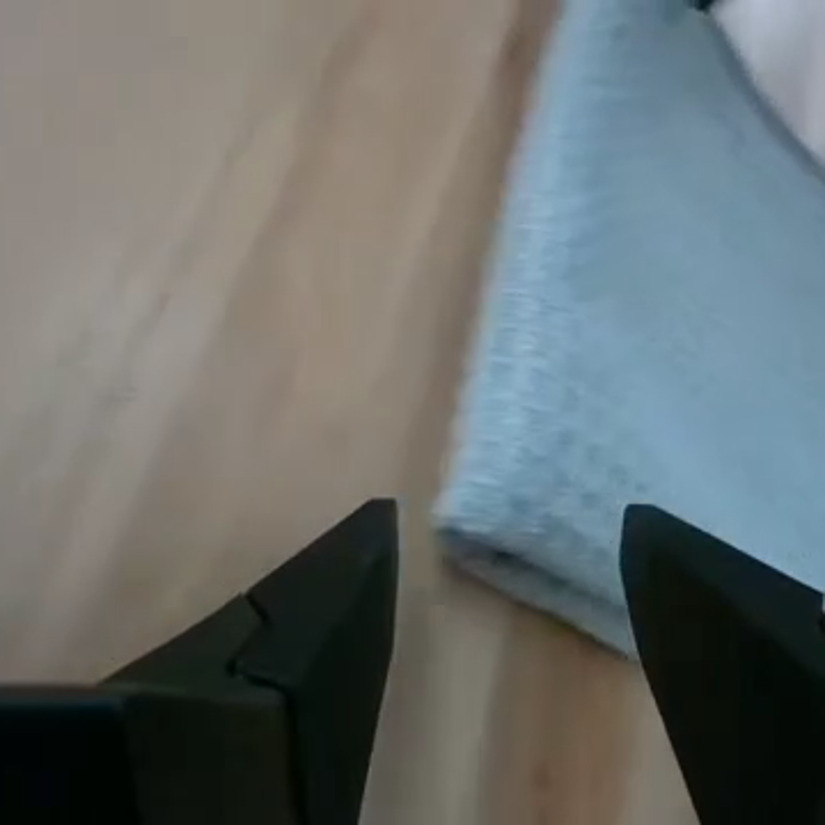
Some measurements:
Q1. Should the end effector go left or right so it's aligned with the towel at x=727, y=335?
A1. right

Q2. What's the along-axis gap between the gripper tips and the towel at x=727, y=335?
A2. 101 millimeters

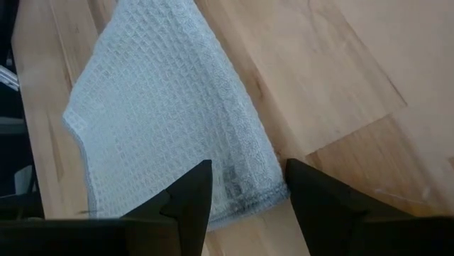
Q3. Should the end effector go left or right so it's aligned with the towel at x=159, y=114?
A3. left

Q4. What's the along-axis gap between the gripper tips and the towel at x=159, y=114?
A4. 53 millimeters

